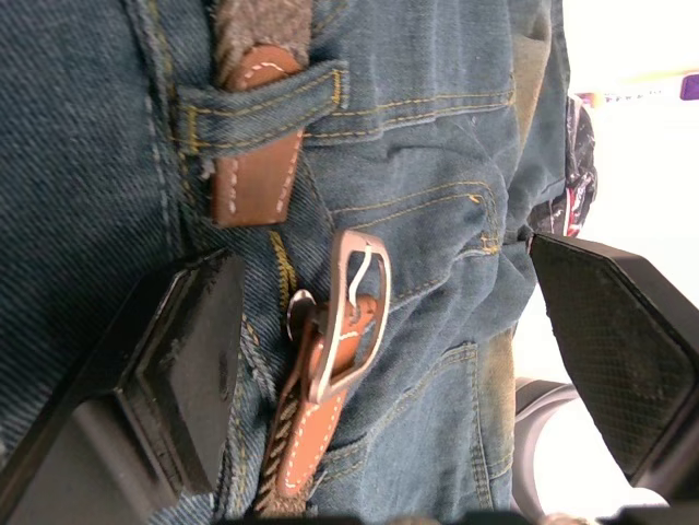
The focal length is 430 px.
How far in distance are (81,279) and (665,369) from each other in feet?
0.321

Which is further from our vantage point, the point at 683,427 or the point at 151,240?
the point at 151,240

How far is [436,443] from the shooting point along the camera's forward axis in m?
0.229

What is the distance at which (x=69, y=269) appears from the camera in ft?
0.254

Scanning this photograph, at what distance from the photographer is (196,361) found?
67mm

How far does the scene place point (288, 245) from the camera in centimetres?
11.2

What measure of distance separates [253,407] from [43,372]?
4.5 cm

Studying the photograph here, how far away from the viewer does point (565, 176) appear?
425mm

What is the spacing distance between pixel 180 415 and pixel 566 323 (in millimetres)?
75

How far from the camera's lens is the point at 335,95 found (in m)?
0.108

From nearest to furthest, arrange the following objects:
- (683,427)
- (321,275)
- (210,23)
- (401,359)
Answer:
(683,427), (210,23), (321,275), (401,359)

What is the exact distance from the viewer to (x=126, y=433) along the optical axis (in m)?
0.058

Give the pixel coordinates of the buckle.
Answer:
(351, 317)

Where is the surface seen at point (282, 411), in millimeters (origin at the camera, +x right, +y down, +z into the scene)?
(-17, 38, 106)

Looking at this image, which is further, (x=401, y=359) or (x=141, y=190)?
(x=401, y=359)

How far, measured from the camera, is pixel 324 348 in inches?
4.06

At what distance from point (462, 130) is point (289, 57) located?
0.388ft

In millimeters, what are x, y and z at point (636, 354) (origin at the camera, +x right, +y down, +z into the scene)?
(45, 15, 67)
